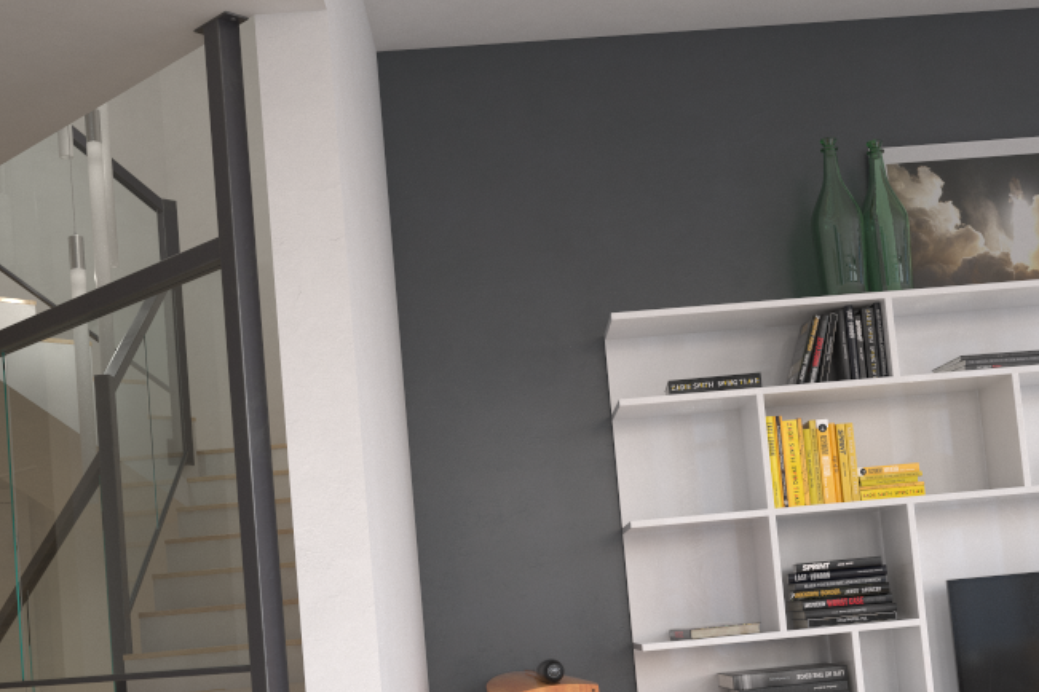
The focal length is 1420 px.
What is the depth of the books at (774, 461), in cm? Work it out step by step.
Endpoints: (771, 415), (778, 507)
True span: about 27.2 cm
Span in pixels = sqrt((778 - 771)^2 + (507 - 415)^2) = 92 px
Depth = focal length * true span / span in pixels = 1420 * 27.2 / 92 = 419.8 cm
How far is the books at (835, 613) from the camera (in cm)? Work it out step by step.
Endpoints: (787, 617), (896, 606)
True span: about 32.2 cm
Span in pixels = sqrt((896 - 787)^2 + (617 - 606)^2) = 110 px
Depth = focal length * true span / span in pixels = 1420 * 32.2 / 110 = 415.7 cm
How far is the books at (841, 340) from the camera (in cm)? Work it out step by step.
Endpoints: (838, 309), (843, 380)
True span: about 21.2 cm
Span in pixels = sqrt((843 - 838)^2 + (380 - 309)^2) = 71 px
Depth = focal length * true span / span in pixels = 1420 * 21.2 / 71 = 424.0 cm
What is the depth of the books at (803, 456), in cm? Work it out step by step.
Endpoints: (801, 419), (808, 504)
True span: about 25.3 cm
Span in pixels = sqrt((808 - 801)^2 + (504 - 419)^2) = 85 px
Depth = focal length * true span / span in pixels = 1420 * 25.3 / 85 = 422.7 cm
